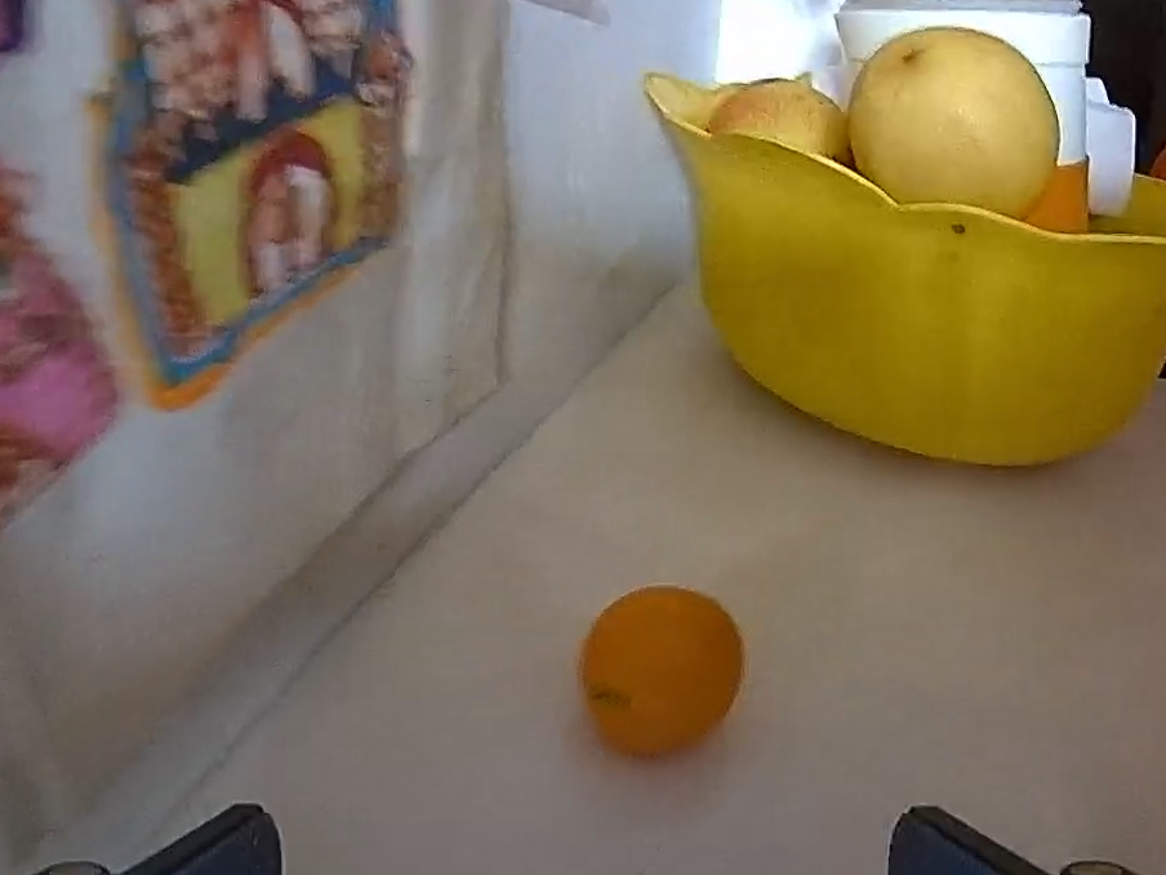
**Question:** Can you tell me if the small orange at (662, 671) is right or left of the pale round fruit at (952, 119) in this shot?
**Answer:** left

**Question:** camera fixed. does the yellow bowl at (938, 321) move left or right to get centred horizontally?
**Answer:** left

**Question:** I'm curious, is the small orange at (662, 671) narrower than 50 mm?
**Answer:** yep

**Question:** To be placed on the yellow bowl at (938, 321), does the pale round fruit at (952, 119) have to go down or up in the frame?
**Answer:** down

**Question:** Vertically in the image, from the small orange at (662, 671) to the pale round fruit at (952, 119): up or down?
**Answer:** up

